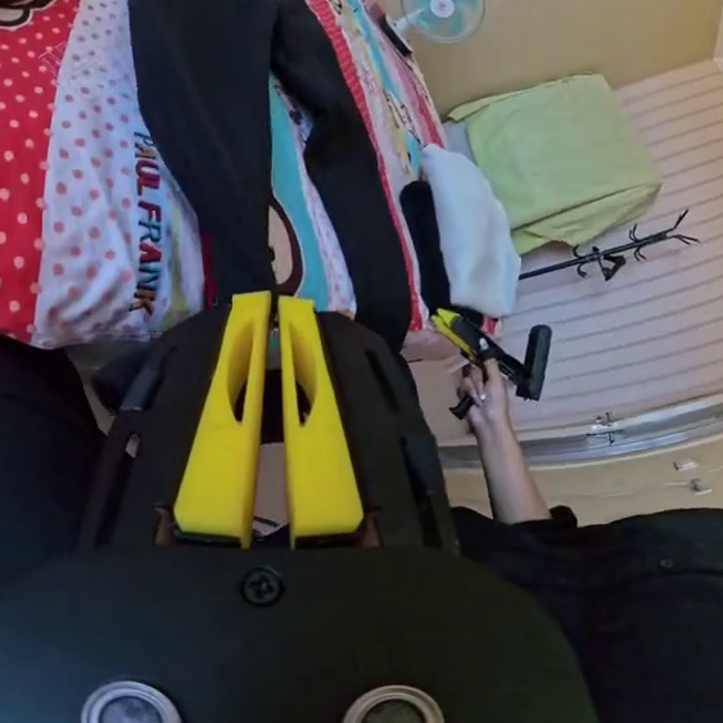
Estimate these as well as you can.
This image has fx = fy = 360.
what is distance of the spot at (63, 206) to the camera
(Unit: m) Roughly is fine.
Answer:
Roughly 0.17 m from the viewpoint.
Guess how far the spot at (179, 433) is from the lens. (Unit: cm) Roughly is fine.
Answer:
7 cm.
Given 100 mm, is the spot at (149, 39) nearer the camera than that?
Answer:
no
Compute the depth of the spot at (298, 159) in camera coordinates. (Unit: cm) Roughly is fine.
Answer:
It's roughly 42 cm from the lens.
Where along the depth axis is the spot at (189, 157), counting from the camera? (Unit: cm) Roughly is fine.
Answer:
25 cm.
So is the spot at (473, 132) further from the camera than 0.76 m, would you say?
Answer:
yes
